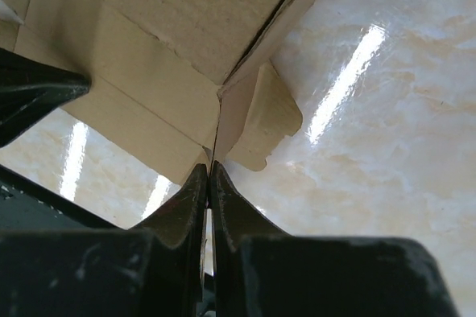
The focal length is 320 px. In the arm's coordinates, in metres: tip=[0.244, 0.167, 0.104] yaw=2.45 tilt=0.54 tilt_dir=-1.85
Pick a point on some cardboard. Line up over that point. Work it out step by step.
Cardboard: pixel (155, 91)
Going straight down, the gripper lands at: (241, 108)
Gap right in the picture ≈ -0.067 m
Gap up in the picture ≈ 0.008 m
Picture right, in the arm's axes = (cos(yaw), sin(yaw)) = (cos(2.45), sin(2.45)) = (-0.770, 0.638)
Picture up, in the arm's axes = (-sin(yaw), cos(yaw)) = (-0.638, -0.770)
Move = gap right × picture right + gap up × picture up = -0.067 × (-0.770, 0.638) + 0.008 × (-0.638, -0.770) = (0.046, -0.049) m
Goal = tip + move = (0.244, 0.167) + (0.046, -0.049) = (0.290, 0.118) m
Distance to move = √(0.046² + (-0.049)²) = 0.067 m
Lined up before moving (within 0.02 m)? 0.067 ≥ 0.02, so no
